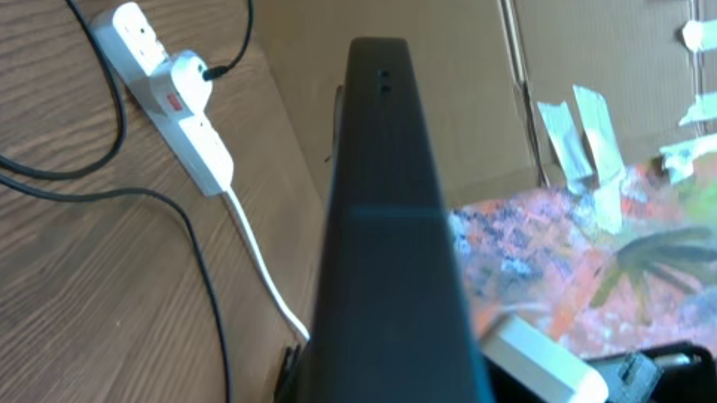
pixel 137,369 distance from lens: 0.369 meters
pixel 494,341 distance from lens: 0.167 meters
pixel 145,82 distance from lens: 0.437 meters
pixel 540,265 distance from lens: 1.057 meters
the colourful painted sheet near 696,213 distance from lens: 0.978 meters
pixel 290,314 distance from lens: 0.661 meters
